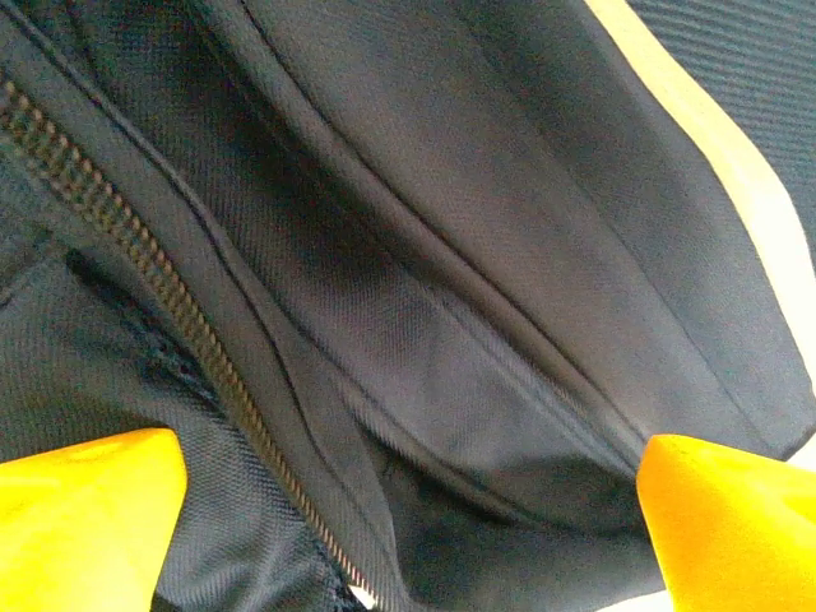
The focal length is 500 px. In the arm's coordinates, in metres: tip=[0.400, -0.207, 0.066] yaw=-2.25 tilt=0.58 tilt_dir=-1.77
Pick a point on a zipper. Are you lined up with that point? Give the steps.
Zipper: at (153, 274)
Spot straight below the gripper: (373, 424)
Error right in the image ≈ -0.040 m
Error up in the image ≈ 0.036 m
Image right, in the arm's axes = (cos(yaw), sin(yaw)) = (cos(-2.25), sin(-2.25)) = (-0.628, -0.778)
Image up, in the arm's axes = (-sin(yaw), cos(yaw)) = (0.778, -0.628)
Move = error right × image right + error up × image up = -0.040 × (-0.628, -0.778) + 0.036 × (0.778, -0.628) = (0.053, 0.009) m
New position = tip + move = (0.400, -0.207) + (0.053, 0.009) = (0.453, -0.198) m
Distance to move = √(0.053² + 0.009²) = 0.054 m
Lined up (within 0.02 m)? 0.054 ≥ 0.02, so no
